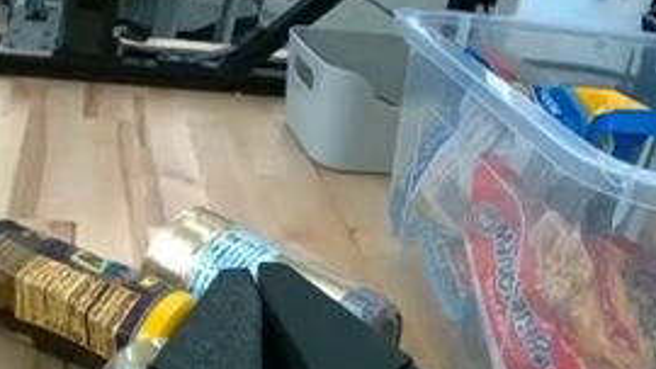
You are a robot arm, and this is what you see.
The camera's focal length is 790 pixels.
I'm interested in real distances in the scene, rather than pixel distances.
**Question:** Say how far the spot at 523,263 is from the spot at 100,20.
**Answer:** ~511 mm

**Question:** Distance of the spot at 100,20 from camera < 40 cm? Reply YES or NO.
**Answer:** NO

